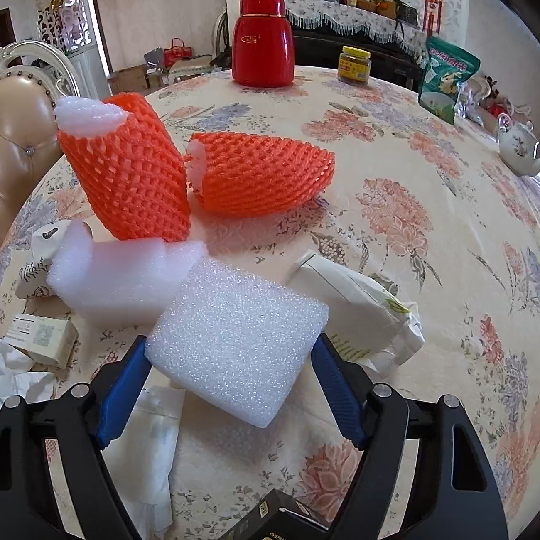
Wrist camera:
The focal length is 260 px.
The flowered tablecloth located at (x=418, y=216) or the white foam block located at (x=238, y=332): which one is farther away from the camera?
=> That would be the flowered tablecloth.
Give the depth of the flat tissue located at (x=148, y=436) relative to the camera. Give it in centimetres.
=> That's 10.7 centimetres.
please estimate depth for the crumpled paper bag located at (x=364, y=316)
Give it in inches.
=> Around 4.7 inches.
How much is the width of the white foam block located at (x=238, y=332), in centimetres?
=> Approximately 6.5 centimetres.
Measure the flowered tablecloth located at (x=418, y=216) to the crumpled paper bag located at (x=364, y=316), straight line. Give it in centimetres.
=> approx 18.3 centimetres
